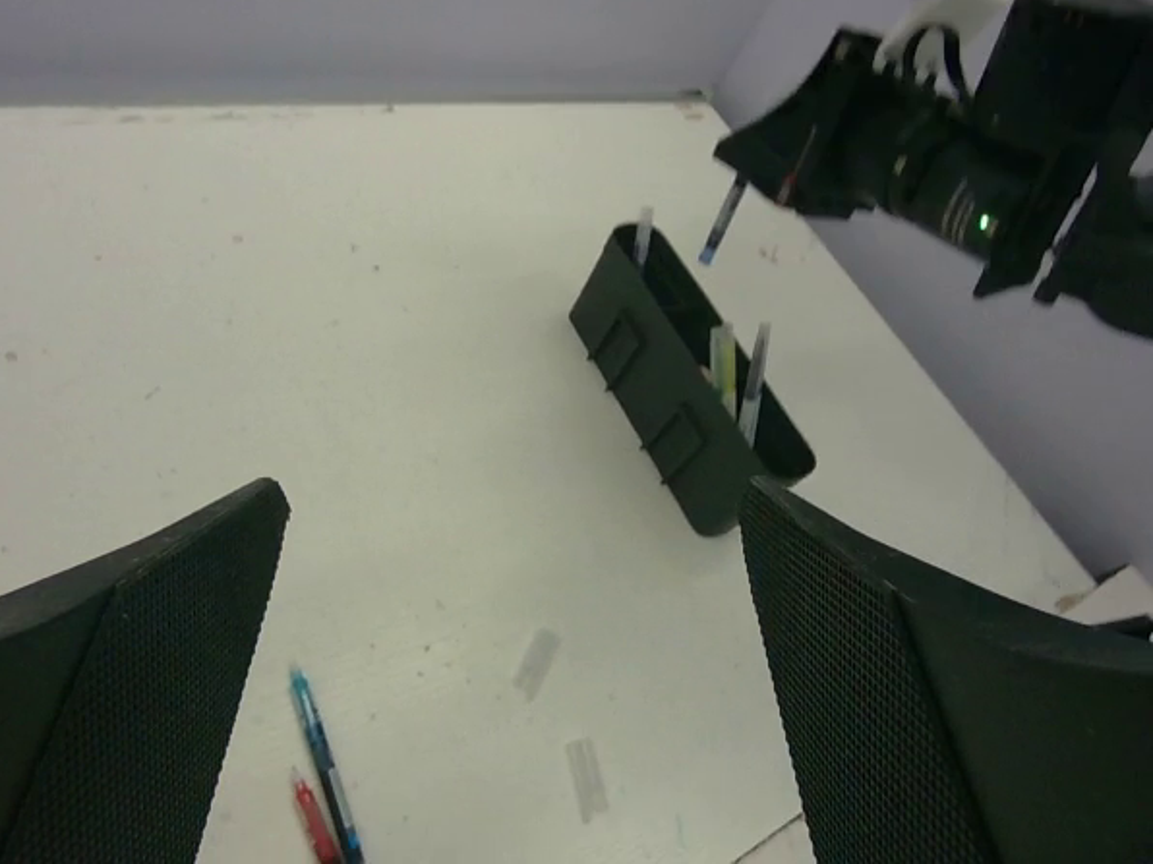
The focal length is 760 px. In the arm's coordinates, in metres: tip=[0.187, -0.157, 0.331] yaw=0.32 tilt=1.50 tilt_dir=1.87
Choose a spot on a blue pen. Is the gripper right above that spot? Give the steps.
Blue pen: at (343, 820)
Where the gripper would land: (330, 811)
Offset right in the picture ≈ 0.007 m
Offset up in the picture ≈ -0.003 m
Picture right, in the arm's axes = (cos(yaw), sin(yaw)) = (cos(0.32), sin(0.32)) = (0.949, 0.315)
Picture up, in the arm's axes = (-sin(yaw), cos(yaw)) = (-0.315, 0.949)
Move = offset right × picture right + offset up × picture up = 0.007 × (0.949, 0.315) + (-0.003) × (-0.315, 0.949) = (0.008, -0.001) m
Target = tip + move = (0.187, -0.157) + (0.008, -0.001) = (0.195, -0.158) m
Length of the move = √(0.008² + (-0.001)²) = 0.008 m
Lined up (within 0.02 m)? 0.008 < 0.02, so yes
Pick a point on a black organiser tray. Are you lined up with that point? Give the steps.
Black organiser tray: at (643, 321)
Where the gripper would land: (330, 811)
Offset right in the picture ≈ 0.170 m
Offset up in the picture ≈ 0.331 m
Picture right, in the arm's axes = (cos(yaw), sin(yaw)) = (cos(0.32), sin(0.32)) = (0.949, 0.315)
Picture up, in the arm's axes = (-sin(yaw), cos(yaw)) = (-0.315, 0.949)
Move = offset right × picture right + offset up × picture up = 0.170 × (0.949, 0.315) + 0.331 × (-0.315, 0.949) = (0.057, 0.368) m
Target = tip + move = (0.187, -0.157) + (0.057, 0.368) = (0.244, 0.211) m
Length of the move = √(0.057² + 0.368²) = 0.372 m
Lined up (within 0.02 m)? 0.372 ≥ 0.02, so no
